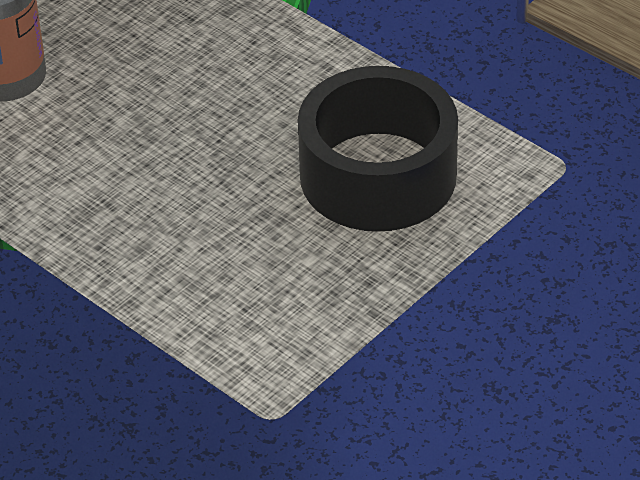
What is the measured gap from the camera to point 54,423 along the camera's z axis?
2555 millimetres

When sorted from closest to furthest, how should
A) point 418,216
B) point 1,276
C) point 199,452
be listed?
point 418,216 → point 199,452 → point 1,276

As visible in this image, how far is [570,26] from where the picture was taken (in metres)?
2.97

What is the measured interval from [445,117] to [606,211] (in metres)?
1.36

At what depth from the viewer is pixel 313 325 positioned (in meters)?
1.38

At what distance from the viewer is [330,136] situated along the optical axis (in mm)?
1474

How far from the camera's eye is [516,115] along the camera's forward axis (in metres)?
2.88

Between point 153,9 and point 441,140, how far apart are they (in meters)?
0.27

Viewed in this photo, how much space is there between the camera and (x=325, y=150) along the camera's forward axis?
4.636ft

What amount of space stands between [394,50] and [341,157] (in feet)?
5.16

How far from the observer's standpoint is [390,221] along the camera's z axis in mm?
1426

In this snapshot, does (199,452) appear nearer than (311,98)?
No

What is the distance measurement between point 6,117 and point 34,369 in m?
1.13

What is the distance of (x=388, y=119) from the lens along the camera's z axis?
1.48m

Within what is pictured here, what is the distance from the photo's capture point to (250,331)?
1.38m

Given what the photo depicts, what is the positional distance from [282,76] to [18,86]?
17.1cm

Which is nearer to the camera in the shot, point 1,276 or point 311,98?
point 311,98

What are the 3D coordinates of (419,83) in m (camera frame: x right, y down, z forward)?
(0.062, -0.097, 1.453)

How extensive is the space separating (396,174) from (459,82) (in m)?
1.54

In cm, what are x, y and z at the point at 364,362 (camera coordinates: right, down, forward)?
(4.9, 13.6, 260.6)

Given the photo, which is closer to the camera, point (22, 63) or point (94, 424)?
point (22, 63)

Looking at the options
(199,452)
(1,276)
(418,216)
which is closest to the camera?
(418,216)

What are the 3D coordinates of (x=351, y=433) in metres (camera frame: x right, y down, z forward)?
(0.034, 0.209, 2.535)
